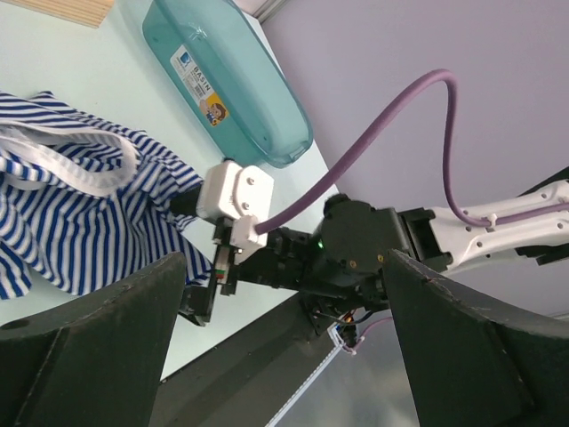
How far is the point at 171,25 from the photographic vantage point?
51.8 centimetres

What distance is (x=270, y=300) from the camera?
0.552 metres

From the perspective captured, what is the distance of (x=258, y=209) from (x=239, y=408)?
0.299m

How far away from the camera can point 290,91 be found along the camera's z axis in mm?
743

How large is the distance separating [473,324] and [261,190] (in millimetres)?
194

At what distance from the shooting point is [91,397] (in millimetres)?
78

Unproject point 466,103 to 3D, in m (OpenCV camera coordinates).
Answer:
(0.411, -0.259, 0.793)

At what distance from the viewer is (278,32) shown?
3.331 feet

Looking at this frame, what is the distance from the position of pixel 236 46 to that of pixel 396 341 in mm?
759

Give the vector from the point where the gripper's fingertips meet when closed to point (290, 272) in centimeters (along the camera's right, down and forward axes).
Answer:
(0.4, 3.3, 16.7)

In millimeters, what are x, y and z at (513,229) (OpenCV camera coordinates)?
(227, 14, 346)

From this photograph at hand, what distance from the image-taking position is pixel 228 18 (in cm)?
70.5

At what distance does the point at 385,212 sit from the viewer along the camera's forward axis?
10.55 inches

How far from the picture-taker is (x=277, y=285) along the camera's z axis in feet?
1.057

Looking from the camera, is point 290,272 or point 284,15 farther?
point 284,15

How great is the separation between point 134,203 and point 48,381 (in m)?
0.329

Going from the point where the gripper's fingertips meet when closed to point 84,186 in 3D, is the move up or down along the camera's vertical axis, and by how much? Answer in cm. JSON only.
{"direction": "up", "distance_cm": 4.6}

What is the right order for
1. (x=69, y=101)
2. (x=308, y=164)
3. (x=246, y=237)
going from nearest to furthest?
1. (x=246, y=237)
2. (x=69, y=101)
3. (x=308, y=164)

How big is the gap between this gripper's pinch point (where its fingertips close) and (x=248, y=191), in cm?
10.8

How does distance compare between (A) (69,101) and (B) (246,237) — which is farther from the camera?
(A) (69,101)

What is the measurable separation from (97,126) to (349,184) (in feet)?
2.240

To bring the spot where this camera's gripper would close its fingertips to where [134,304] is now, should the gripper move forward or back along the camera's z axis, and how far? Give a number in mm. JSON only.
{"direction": "back", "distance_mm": 50}

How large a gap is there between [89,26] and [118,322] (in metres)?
0.547

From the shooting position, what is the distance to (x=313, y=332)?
596 millimetres

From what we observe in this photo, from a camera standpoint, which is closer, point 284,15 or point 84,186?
point 84,186

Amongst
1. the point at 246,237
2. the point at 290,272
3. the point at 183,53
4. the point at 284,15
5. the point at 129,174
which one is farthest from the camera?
the point at 284,15

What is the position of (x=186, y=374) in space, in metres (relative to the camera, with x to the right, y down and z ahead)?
(-0.114, 0.178, 0.390)
